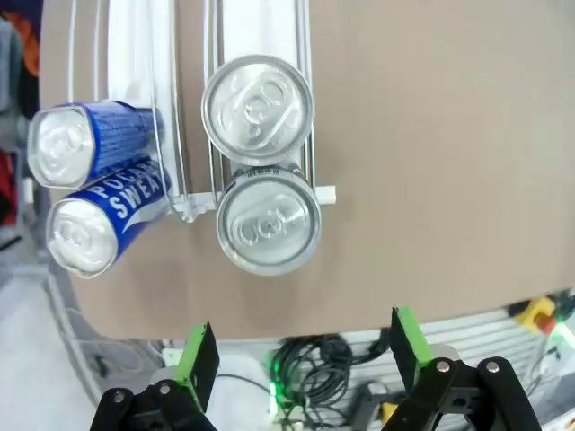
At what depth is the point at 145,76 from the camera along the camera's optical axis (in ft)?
0.839

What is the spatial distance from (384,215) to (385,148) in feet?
0.228

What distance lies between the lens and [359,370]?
575 mm

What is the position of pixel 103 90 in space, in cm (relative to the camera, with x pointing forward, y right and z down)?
(25.8, -18.5, -13.9)

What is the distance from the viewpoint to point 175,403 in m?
0.088

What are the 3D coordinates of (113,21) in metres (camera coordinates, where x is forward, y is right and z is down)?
(0.232, -0.174, -0.205)

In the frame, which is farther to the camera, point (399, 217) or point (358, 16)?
point (399, 217)

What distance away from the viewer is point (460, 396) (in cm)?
8.7

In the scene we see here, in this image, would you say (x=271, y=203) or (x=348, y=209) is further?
(x=348, y=209)

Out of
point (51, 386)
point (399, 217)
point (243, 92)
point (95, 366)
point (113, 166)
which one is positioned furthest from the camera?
point (95, 366)

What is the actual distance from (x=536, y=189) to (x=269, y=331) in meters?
0.380

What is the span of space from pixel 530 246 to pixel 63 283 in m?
1.710

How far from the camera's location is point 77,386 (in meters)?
1.361

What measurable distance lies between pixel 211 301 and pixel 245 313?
0.041 m

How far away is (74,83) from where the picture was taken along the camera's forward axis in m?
0.252

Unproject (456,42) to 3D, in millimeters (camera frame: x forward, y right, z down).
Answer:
(269, 170, -198)

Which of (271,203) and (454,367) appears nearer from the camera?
(454,367)

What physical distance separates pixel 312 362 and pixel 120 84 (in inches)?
19.89

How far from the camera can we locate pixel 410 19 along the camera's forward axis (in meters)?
0.260

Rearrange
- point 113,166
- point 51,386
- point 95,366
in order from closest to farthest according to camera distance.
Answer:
point 113,166, point 51,386, point 95,366

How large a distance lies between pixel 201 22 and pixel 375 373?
62.7 centimetres

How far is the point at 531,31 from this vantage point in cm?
26.2

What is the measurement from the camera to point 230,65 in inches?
5.44
